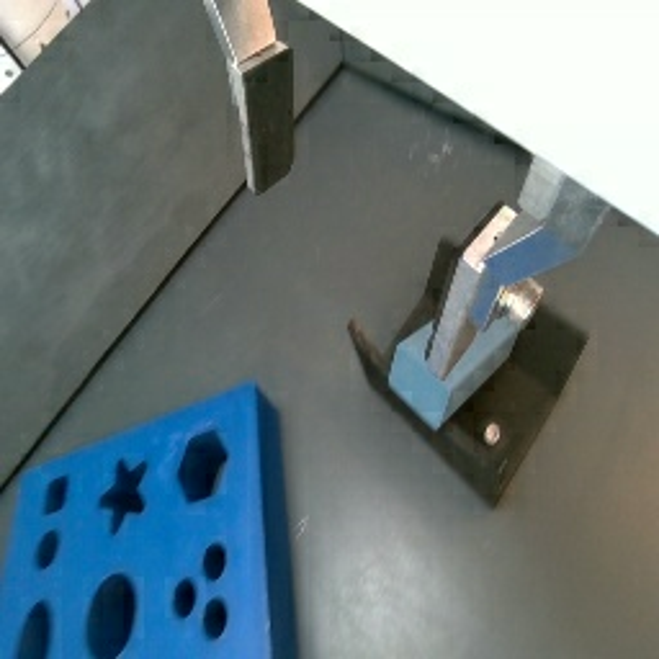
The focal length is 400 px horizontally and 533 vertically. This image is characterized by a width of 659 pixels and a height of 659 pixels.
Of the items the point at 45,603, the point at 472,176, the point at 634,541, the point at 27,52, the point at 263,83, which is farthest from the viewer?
the point at 27,52

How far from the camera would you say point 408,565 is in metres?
0.284

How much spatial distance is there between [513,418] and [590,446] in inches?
2.00

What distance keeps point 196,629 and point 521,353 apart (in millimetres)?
270

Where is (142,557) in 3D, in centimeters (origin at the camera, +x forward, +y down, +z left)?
(29.2, 12.3, 13.0)

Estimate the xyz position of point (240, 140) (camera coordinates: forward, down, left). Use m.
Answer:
(0.489, -0.176, 0.099)

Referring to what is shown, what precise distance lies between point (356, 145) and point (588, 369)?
0.290m

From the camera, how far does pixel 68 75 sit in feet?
1.373

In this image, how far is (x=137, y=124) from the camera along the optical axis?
44.2 cm

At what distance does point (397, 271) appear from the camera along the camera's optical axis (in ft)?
1.241

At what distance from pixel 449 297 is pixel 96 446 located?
335mm

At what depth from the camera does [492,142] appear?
40.1 centimetres

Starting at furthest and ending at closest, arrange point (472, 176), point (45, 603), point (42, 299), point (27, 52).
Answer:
point (27, 52) > point (42, 299) > point (472, 176) > point (45, 603)

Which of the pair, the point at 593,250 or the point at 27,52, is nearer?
the point at 593,250

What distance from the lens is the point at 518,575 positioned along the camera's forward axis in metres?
0.262

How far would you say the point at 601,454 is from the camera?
0.273 meters

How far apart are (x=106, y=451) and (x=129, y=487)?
0.031 meters

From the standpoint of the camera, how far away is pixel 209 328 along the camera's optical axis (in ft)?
1.386

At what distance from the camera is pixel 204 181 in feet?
1.535

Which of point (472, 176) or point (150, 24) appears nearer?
point (472, 176)

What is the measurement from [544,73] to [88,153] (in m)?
0.476

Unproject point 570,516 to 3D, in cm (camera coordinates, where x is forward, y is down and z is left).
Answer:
(26.5, 9.2, -16.5)

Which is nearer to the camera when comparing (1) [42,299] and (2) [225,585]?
(2) [225,585]
